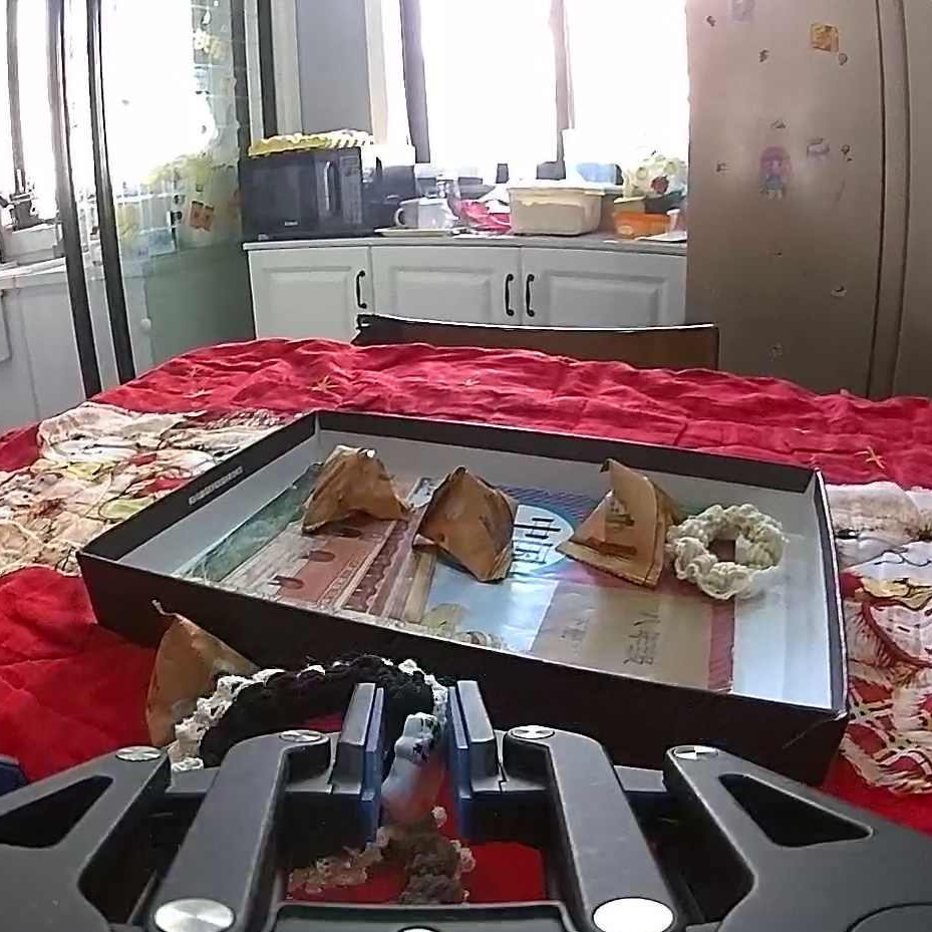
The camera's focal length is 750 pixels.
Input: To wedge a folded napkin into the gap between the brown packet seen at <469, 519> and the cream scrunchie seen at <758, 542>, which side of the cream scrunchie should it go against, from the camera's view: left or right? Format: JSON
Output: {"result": "left"}
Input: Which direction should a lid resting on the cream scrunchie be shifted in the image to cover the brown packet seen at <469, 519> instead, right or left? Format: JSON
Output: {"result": "left"}
